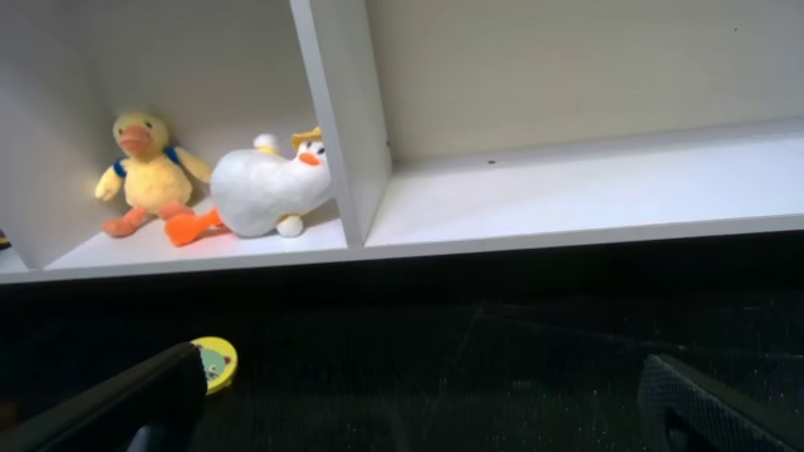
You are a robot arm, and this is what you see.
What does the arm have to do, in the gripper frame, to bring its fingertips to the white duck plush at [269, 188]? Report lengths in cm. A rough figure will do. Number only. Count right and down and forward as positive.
-11, 6, 24
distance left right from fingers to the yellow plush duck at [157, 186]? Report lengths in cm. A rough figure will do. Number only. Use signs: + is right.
-26
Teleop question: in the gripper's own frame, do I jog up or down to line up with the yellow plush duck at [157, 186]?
down
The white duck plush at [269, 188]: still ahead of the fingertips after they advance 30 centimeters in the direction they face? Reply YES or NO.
NO.
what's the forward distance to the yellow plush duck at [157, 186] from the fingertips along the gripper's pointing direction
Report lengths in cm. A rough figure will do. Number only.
32
